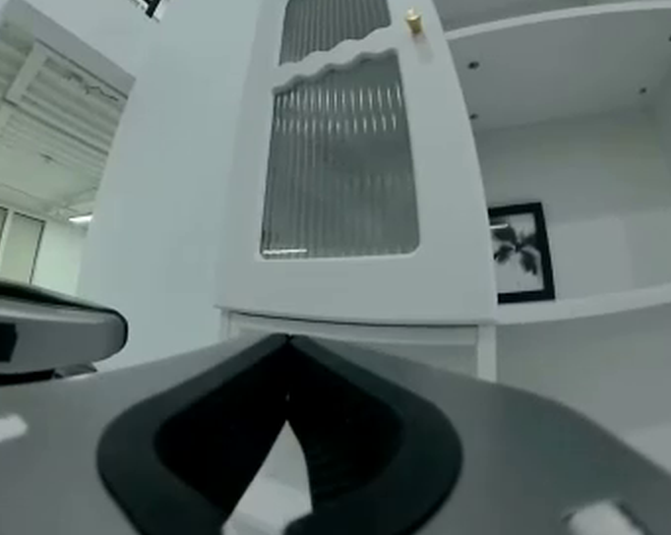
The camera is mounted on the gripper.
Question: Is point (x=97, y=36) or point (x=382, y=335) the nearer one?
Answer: point (x=382, y=335)

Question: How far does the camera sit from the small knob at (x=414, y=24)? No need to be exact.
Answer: around 27 centimetres

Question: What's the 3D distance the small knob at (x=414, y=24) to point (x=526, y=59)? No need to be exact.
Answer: around 17 centimetres

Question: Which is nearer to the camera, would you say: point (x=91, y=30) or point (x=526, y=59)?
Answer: point (x=526, y=59)

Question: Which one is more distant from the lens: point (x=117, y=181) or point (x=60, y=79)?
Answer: point (x=60, y=79)

